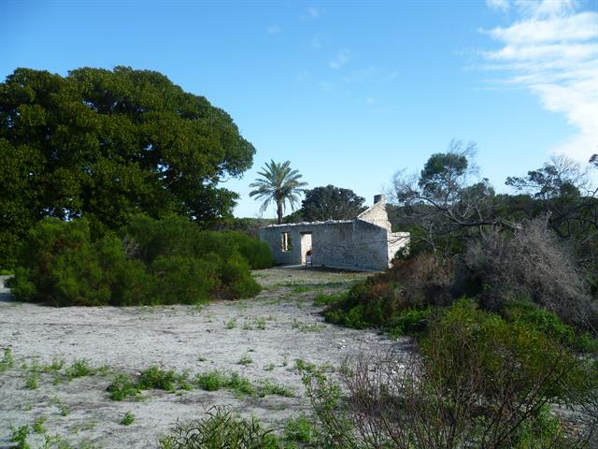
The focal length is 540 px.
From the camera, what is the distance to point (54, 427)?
4.80 m

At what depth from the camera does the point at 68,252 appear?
554 inches

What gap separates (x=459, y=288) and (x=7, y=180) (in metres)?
17.5

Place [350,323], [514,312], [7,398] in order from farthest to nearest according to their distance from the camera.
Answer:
[350,323] → [514,312] → [7,398]

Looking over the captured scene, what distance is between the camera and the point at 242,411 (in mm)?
5262

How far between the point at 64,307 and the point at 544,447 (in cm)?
1270

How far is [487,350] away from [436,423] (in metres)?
1.92

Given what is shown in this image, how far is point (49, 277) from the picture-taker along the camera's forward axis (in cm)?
1391

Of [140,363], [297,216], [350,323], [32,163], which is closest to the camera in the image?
[140,363]

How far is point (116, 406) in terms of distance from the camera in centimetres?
545

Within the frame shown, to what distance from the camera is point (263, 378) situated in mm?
6664

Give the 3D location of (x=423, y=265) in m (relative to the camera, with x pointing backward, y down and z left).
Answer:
(-12.22, 0.92, -2.81)

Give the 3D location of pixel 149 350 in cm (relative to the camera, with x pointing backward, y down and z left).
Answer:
(-831, 193, 228)

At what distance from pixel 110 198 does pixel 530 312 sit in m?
17.1

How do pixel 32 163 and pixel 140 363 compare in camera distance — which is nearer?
pixel 140 363

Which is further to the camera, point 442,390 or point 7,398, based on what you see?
point 7,398

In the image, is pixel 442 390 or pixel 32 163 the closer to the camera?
pixel 442 390

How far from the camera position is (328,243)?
1186 inches

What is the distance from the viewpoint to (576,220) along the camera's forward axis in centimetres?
1584

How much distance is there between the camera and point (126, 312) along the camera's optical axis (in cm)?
1298

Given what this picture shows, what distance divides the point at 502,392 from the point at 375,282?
9.70 metres

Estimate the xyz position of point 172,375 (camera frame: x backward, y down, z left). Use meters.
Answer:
(-6.42, 1.78, 1.50)

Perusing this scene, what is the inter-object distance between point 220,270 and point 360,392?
1327 cm
